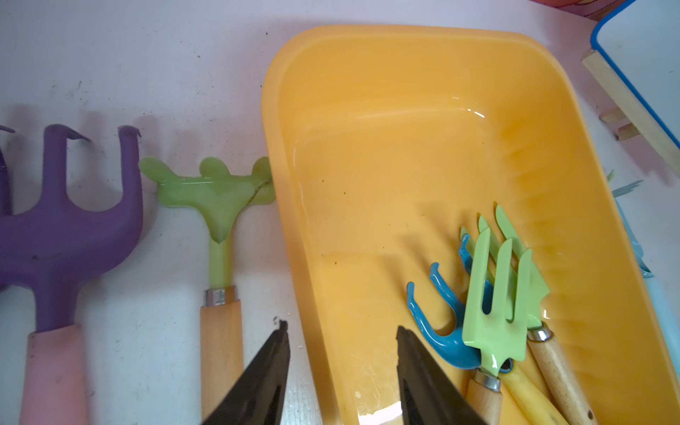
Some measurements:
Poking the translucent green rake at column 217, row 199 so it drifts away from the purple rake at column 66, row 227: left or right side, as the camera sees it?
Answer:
left
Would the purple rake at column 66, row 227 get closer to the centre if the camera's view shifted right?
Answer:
no
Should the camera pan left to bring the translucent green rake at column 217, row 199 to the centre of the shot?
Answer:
yes
